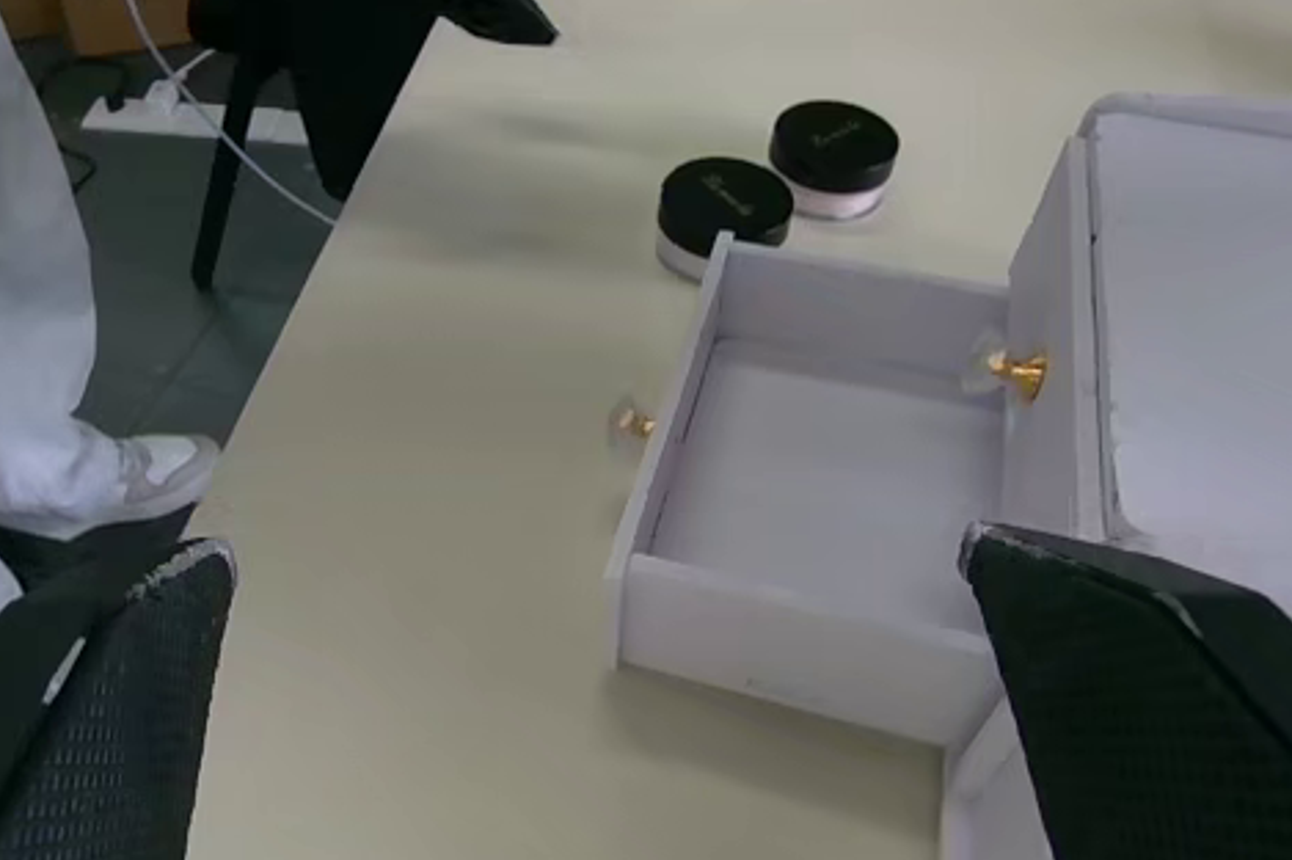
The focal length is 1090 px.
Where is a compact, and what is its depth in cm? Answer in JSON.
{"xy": [714, 194], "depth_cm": 41.5}
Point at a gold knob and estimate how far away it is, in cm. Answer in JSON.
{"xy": [1023, 373], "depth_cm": 26.4}
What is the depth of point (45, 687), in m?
0.067
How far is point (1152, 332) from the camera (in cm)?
23.3
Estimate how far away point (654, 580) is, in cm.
27.0
